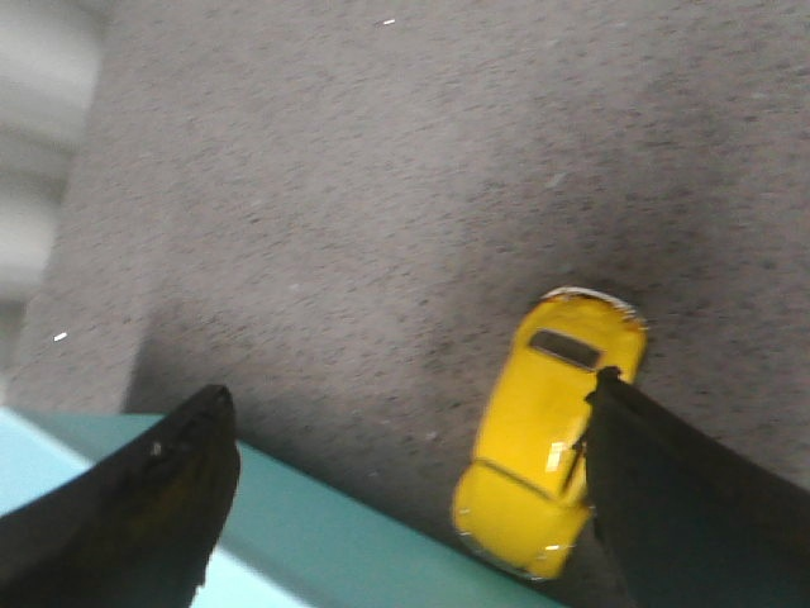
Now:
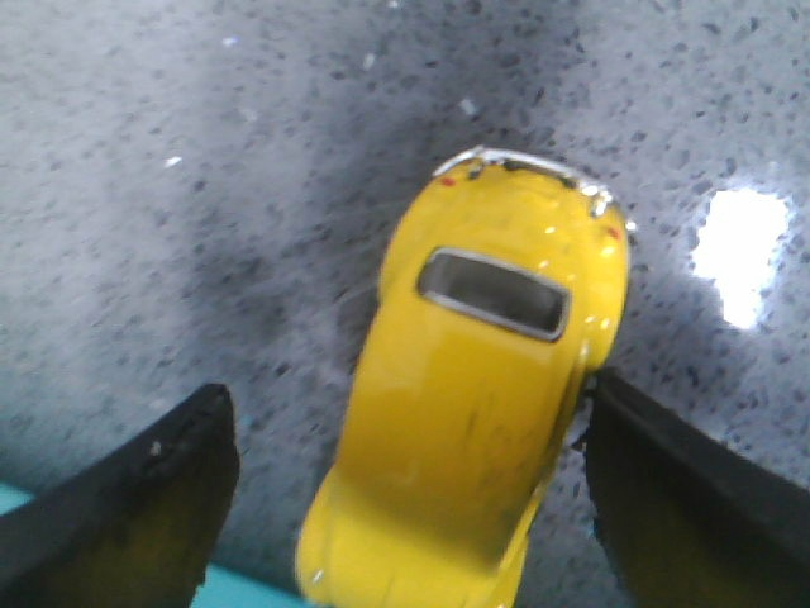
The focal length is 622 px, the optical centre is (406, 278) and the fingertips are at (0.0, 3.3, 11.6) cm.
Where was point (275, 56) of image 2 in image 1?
[470, 240]
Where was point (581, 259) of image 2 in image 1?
[613, 338]
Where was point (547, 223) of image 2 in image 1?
[597, 321]
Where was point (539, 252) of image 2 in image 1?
[591, 333]
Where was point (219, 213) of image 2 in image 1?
[432, 317]
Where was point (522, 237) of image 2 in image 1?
[582, 326]
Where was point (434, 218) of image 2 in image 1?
[540, 312]
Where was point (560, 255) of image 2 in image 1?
[602, 335]
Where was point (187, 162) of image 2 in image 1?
[419, 290]
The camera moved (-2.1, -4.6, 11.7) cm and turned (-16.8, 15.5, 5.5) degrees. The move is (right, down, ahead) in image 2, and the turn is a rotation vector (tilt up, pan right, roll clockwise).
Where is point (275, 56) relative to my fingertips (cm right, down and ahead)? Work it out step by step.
In image 1: (470, 240)
Lens distortion: small
With the camera's turn undone = (470, 240) rotated by (16.8, -15.5, -5.5) degrees = (284, 48)
Parallax in x = 284 - 275 = 9 px, too small to triangulate
Depth: about 13.8 cm
Right of the camera = (x - centre x) * depth / focal length = (275 - 406) * 13.8 / 622 = -2.9 cm
Down from the camera = (y - centre y) * depth / focal length = (56 - 278) * 13.8 / 622 = -4.9 cm
From the fingertips = (right, down, depth) - fingertips = (-2.9, -4.9, 13.8) - (0.0, 3.3, 11.6) = (-2.9, -8.2, 2.2) cm
Would the fingertips close on that exact spot? no
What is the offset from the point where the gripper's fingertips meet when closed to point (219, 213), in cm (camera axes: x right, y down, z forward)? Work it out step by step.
In image 1: (432, 317)
Lens distortion: small
With the camera's turn undone = (432, 317) rotated by (16.8, -15.5, -5.5) degrees = (253, 135)
Parallax in y = 135 - 213 = -78 px
Pixels from centre = 135 - 278 = -143 px
Depth = (focal length * move down - pixels from centre * move ahead) / parallax = (622 * (-4.6) - (-143) * 11.7) / (-78) = (-2861.2 - (-1673.1)) / (-78) = -1188.1 / (-78) = 15.2 cm
Right of the camera = (x - centre x) * depth / focal length = (219 - 406) * 15.2 / 622 = -4.6 cm
Down from the camera = (y - centre y) * depth / focal length = (213 - 278) * 15.2 / 622 = -1.6 cm
From the fingertips = (right, down, depth) - fingertips = (-4.6, -1.6, 15.2) - (0.0, 3.3, 11.6) = (-4.6, -4.9, 3.6) cm
Would the fingertips close on that exact spot? no
